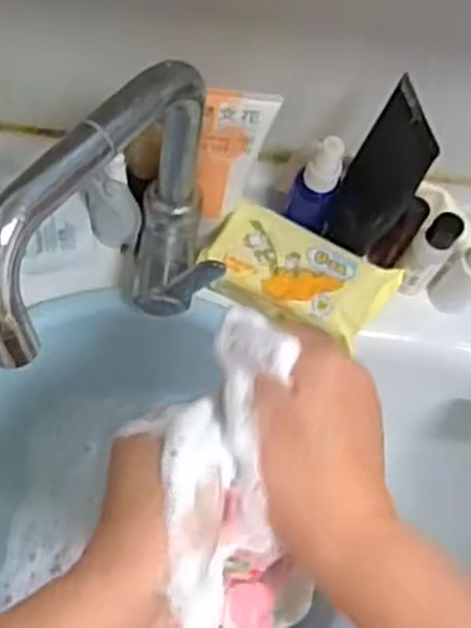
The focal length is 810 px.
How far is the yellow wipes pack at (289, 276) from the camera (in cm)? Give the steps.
Edge pixels: (215, 237), (380, 312)
Physical size ≈ 12.7 cm
Apparent size = √((380 − 215)² + (312 − 237)²) = 181 px
Distance from the camera = focal length × physical size / apparent size = 810 × 12.7 / 181 = 56.8 cm
